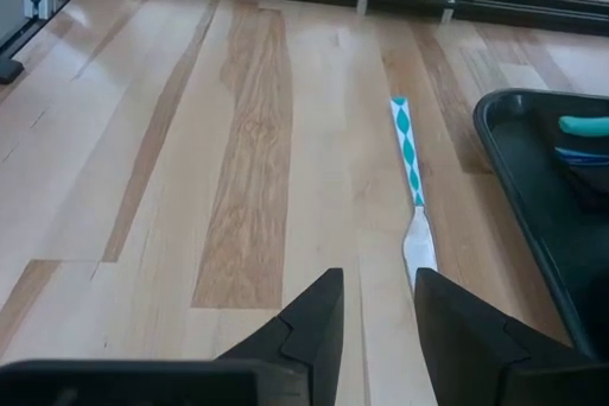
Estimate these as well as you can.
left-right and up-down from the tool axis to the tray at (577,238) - Right 148 millimetres / down 49 millimetres.
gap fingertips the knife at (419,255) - 129 millimetres.
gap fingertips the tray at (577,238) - 211 millimetres.
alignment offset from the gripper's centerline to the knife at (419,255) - Right 35 millimetres / down 48 millimetres.
